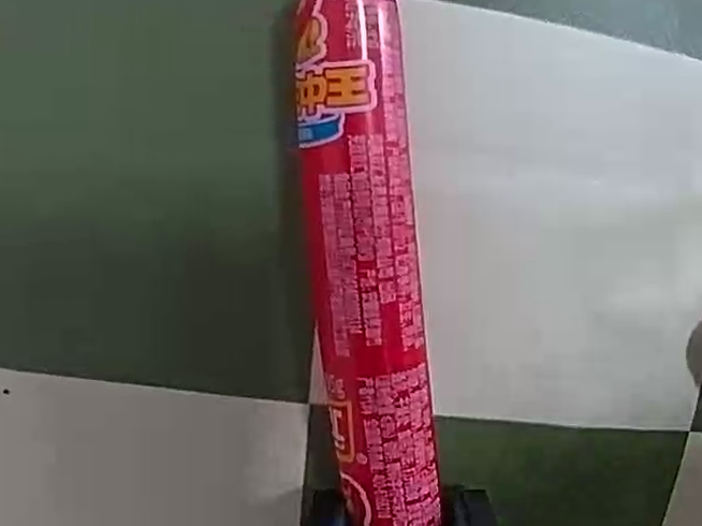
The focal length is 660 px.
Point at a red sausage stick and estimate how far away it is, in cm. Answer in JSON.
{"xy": [362, 294], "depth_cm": 9.3}
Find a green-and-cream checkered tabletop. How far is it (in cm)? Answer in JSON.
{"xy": [132, 187], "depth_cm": 10.3}
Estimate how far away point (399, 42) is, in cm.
9.2
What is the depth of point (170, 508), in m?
0.119
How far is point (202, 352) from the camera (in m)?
0.112
